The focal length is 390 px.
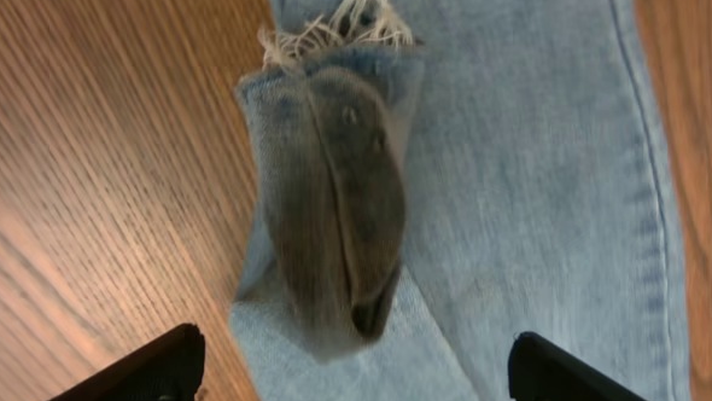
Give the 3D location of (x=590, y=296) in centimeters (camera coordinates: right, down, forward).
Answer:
(11.9, 4.9, 19.6)

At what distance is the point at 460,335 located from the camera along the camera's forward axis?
192mm

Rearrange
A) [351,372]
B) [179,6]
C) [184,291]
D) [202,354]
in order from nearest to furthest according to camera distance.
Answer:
[202,354] < [179,6] < [184,291] < [351,372]

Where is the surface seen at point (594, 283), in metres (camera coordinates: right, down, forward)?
(0.120, 0.042, 0.194)

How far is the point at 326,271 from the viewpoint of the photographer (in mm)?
166

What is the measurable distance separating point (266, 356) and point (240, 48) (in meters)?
0.133

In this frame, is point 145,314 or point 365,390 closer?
point 145,314

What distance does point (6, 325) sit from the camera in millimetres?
161

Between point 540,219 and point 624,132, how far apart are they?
0.052 m

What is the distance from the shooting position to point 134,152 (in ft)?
0.483

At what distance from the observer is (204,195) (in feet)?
0.510

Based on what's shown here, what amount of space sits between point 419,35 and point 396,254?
0.290 ft

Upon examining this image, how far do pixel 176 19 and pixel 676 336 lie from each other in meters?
0.287

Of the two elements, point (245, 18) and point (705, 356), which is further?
point (705, 356)

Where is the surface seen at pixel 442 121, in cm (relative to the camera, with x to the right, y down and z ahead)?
(3.5, -3.2, 15.9)

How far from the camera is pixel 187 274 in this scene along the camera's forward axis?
16.4cm

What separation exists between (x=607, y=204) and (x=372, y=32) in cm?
13.4

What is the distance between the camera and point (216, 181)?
15.4 centimetres

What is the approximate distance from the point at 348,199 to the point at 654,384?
21.6 centimetres

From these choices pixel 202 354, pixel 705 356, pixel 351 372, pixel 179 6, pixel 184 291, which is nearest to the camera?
pixel 202 354

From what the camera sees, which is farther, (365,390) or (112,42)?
(365,390)

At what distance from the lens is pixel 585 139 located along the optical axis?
17.0cm

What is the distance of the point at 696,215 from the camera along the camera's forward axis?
19.0 centimetres
